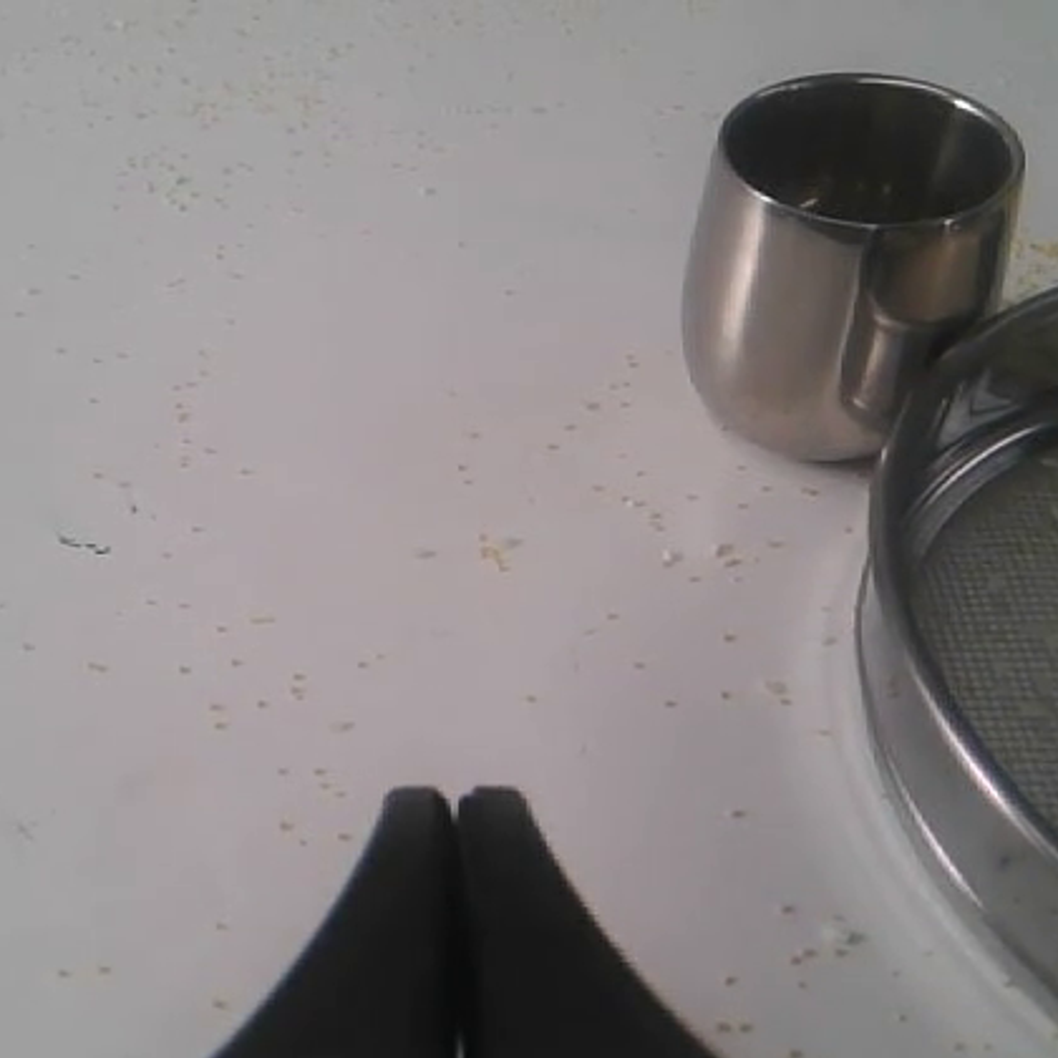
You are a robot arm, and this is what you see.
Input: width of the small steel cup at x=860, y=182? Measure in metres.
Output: 0.070 metres.
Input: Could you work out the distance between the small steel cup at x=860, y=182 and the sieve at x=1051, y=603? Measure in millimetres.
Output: 116 millimetres.
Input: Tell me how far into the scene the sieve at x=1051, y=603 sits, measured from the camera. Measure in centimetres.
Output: 29.1 centimetres.
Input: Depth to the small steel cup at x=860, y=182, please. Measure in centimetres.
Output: 32.1 centimetres.
